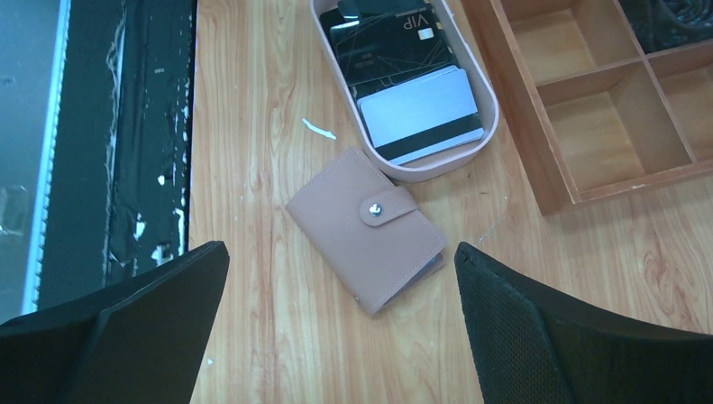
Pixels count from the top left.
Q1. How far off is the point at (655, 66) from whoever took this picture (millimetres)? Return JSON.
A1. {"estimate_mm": 296}

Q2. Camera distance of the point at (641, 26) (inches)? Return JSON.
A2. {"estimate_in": 11.3}

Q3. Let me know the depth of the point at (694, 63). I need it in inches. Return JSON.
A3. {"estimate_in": 12.2}

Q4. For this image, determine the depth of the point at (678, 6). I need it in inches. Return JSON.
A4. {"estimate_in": 11.2}

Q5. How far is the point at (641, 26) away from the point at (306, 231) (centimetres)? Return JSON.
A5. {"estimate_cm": 29.2}

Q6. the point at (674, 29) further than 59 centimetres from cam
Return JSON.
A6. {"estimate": false}

